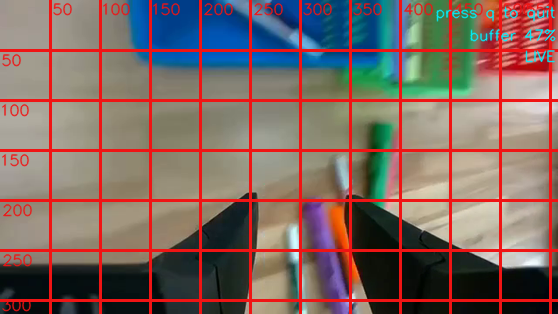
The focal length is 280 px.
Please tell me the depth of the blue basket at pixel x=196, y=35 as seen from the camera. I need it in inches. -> approximately 7 in
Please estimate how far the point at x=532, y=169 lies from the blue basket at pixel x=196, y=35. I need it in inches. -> approximately 21 in
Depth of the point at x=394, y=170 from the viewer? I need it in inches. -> approximately 11 in
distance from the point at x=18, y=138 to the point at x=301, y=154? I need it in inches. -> approximately 7 in
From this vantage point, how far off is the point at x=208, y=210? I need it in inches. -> approximately 8 in
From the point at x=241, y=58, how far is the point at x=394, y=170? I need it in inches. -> approximately 8 in
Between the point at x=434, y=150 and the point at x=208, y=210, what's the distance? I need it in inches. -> approximately 10 in
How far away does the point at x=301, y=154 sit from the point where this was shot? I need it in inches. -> approximately 9 in
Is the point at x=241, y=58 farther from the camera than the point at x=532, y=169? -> no
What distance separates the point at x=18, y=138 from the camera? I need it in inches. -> approximately 6 in
